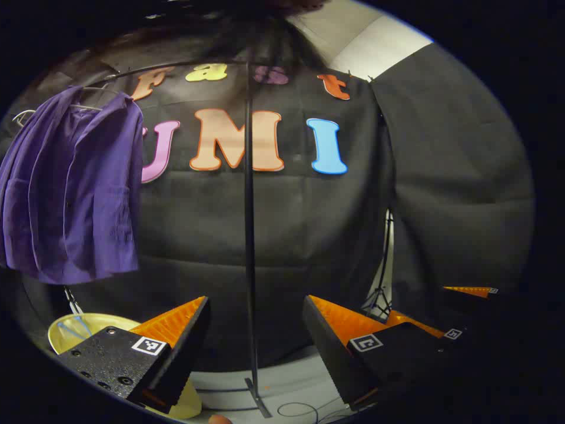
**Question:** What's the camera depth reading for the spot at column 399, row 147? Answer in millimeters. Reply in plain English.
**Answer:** Depth: 654 millimetres.

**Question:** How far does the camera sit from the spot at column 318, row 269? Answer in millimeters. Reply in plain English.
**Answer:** That's 657 millimetres.

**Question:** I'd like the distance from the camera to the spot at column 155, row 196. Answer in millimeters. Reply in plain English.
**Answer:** It's roughly 555 millimetres from the lens.

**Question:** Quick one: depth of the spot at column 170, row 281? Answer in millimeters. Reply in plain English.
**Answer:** It's roughly 545 millimetres from the lens.

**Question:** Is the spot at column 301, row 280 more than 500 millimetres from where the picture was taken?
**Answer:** Yes

